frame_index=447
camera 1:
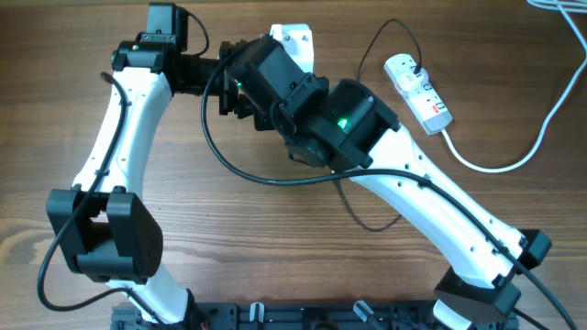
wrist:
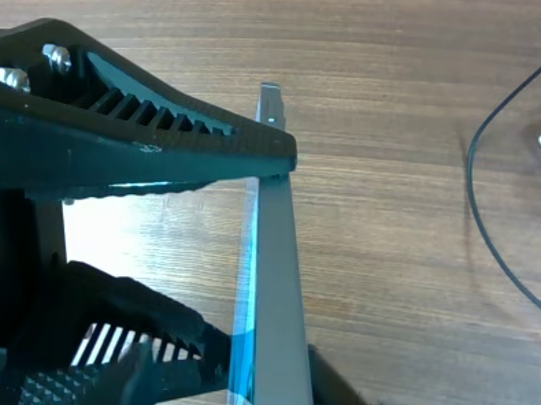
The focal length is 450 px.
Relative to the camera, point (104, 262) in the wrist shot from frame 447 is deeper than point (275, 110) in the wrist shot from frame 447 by 279 mm.
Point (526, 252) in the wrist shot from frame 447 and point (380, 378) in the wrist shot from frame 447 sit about 177 mm from each other.
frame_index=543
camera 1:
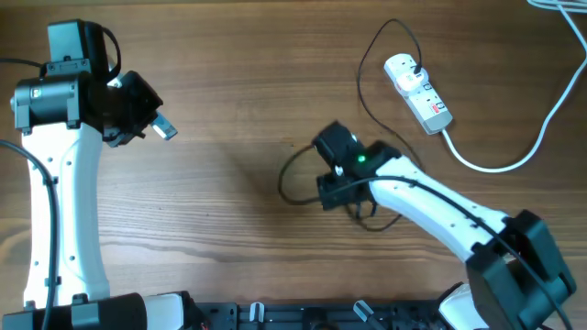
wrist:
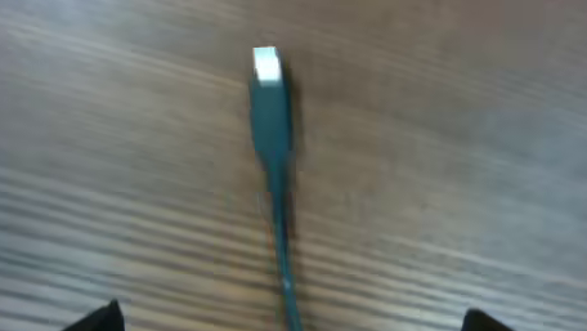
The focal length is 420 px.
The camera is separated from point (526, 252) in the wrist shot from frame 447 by 428 mm.
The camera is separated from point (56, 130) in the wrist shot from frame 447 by 83 mm.
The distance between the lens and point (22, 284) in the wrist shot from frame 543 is 148 mm.
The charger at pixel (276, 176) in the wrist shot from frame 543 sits 137 mm from the camera.
